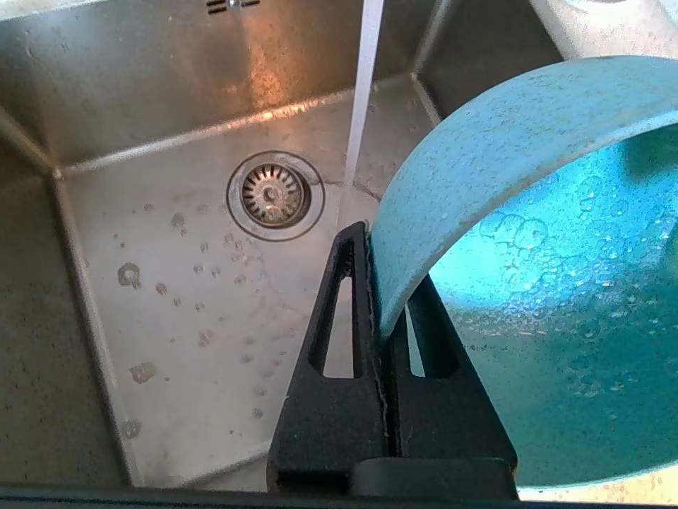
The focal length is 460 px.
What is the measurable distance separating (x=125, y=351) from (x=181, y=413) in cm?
8.9

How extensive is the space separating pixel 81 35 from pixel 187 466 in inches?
16.22

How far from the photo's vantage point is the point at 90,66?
0.414 metres

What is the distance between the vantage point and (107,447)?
0.422 meters

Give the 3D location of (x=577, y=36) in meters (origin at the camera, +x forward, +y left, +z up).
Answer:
(0.399, -0.204, 0.187)

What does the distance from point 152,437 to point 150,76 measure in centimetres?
36.3

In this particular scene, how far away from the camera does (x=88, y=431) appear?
0.397 meters

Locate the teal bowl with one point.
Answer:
(578, 317)

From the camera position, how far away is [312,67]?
530 mm

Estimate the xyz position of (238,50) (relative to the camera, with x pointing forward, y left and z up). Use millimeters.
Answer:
(465, 102, 207)

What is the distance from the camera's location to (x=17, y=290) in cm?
36.3

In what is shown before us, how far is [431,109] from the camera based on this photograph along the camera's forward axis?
0.595 metres

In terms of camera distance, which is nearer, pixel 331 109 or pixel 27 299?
pixel 27 299

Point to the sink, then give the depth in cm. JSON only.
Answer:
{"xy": [155, 283], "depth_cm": 50.1}

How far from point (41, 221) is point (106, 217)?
0.071 metres

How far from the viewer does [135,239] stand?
512 mm

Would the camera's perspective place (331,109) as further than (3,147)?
Yes

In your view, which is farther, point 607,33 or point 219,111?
point 219,111

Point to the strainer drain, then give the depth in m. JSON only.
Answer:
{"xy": [275, 194], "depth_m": 0.549}

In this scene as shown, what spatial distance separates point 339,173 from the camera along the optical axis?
56.6 cm
